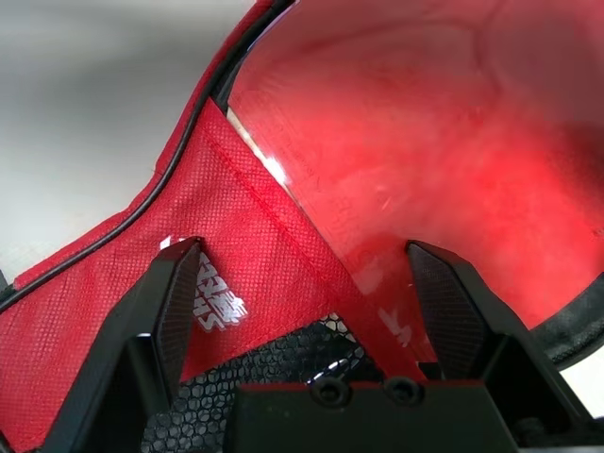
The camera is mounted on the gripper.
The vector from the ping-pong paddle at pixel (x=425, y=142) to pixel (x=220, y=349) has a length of 0.099m.
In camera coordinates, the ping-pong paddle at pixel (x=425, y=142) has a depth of 0.129m.
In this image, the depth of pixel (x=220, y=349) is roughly 0.123m.
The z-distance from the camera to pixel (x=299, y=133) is 0.125m.
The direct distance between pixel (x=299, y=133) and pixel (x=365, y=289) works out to 0.057m.
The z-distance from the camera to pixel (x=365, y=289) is 0.126m.
